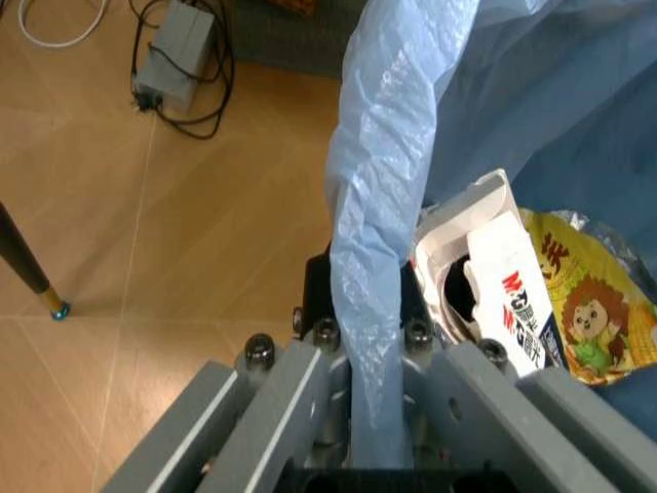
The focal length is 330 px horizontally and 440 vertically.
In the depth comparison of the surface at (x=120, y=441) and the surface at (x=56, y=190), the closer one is the surface at (x=120, y=441).
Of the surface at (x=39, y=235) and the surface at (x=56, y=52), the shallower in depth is the surface at (x=39, y=235).
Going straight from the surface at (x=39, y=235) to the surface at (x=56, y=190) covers 9.1 centimetres.
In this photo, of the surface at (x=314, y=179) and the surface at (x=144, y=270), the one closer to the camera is the surface at (x=144, y=270).
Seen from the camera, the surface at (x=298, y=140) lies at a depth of 96.6 centimetres.
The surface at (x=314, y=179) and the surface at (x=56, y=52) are 75.4 centimetres apart.
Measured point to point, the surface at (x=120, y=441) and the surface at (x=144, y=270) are 27.7 centimetres apart.
